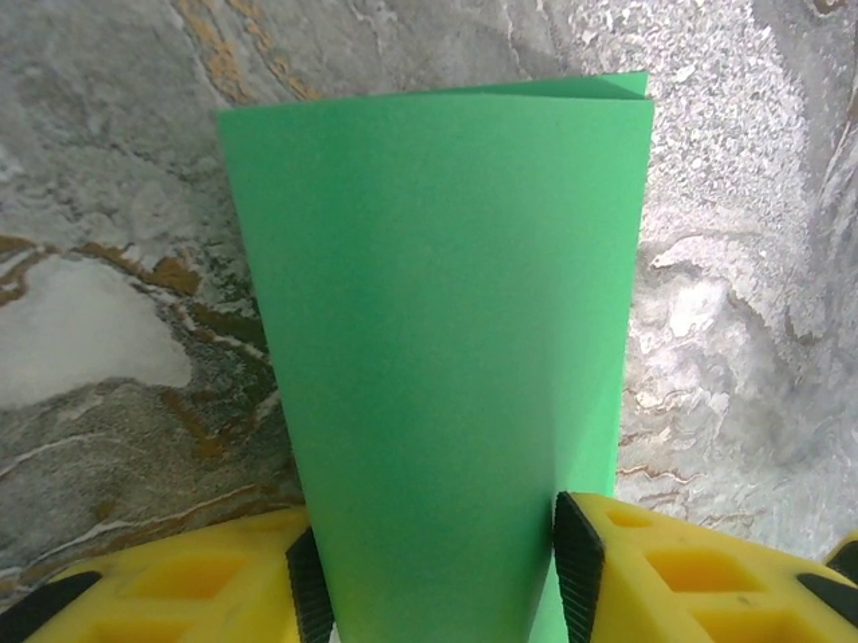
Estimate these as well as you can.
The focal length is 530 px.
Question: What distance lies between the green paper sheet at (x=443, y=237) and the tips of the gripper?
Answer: About 2.1 inches.

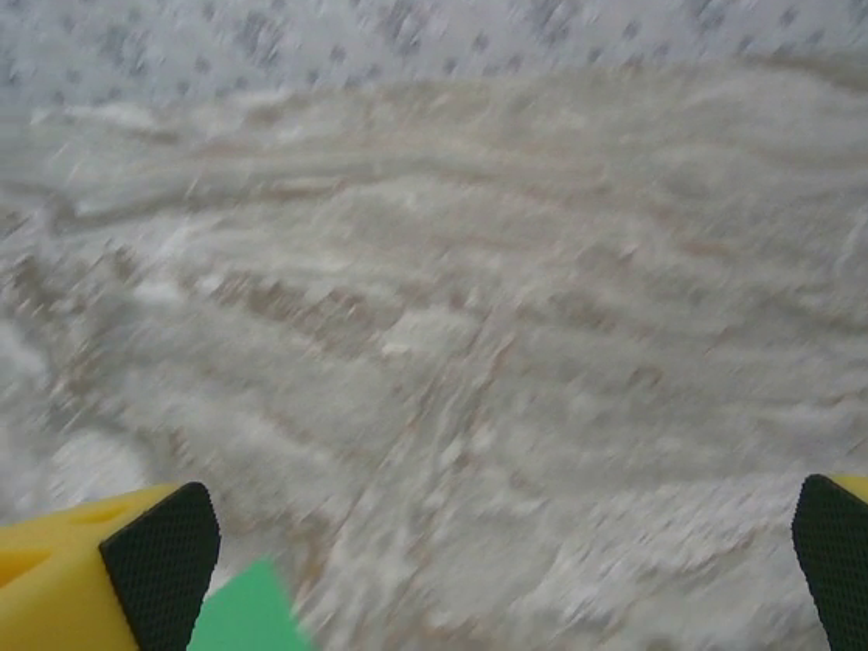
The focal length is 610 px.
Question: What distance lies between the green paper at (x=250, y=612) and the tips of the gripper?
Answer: About 9.0 inches.

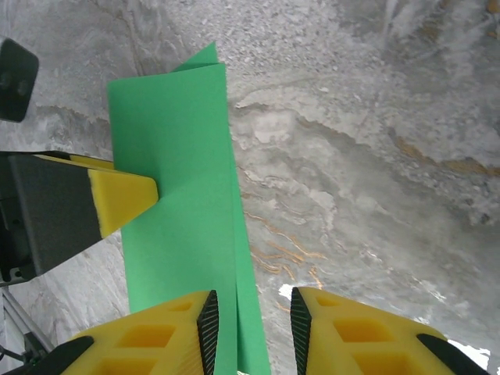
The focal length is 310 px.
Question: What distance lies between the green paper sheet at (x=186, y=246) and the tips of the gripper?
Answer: About 4.1 inches.

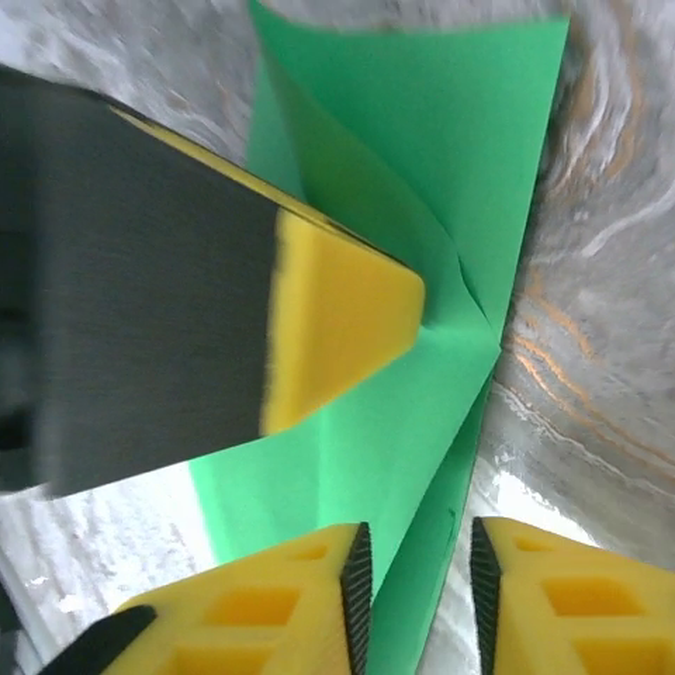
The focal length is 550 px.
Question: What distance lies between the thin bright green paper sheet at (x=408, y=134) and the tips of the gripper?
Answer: About 3.3 inches.

